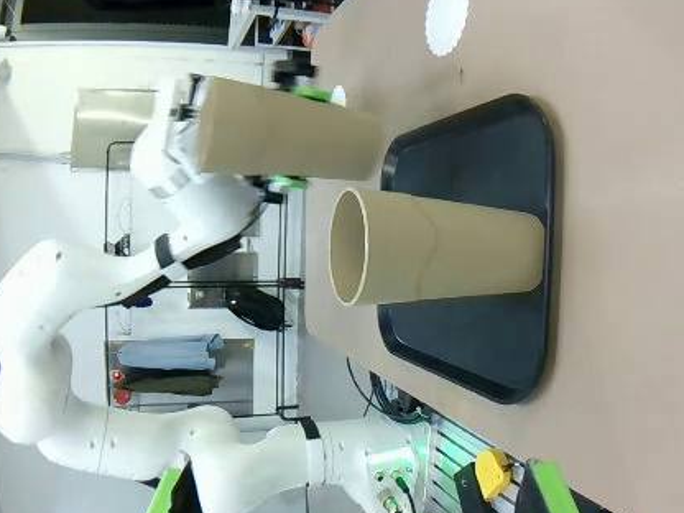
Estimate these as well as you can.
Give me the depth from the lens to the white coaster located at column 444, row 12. 61.7 cm
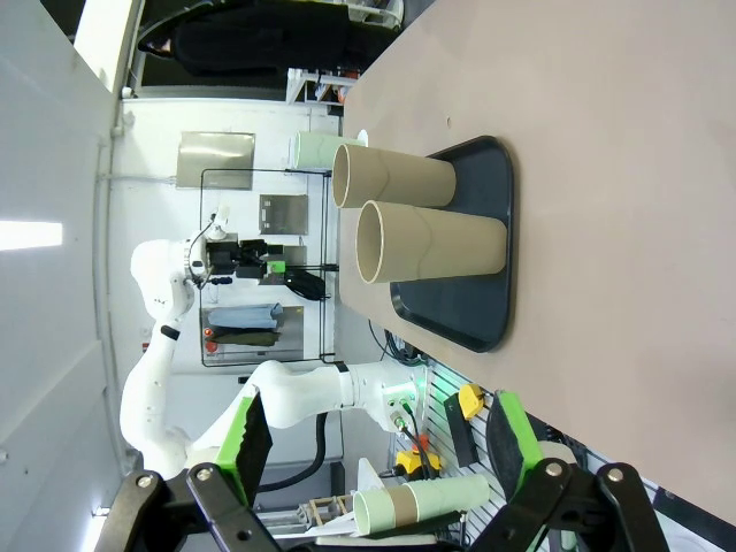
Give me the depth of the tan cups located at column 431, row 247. 41.2 cm
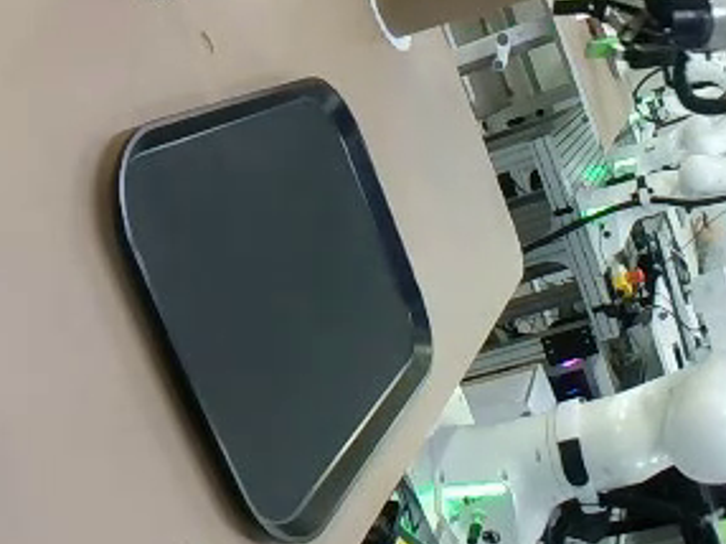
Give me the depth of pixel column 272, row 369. 58.1 cm
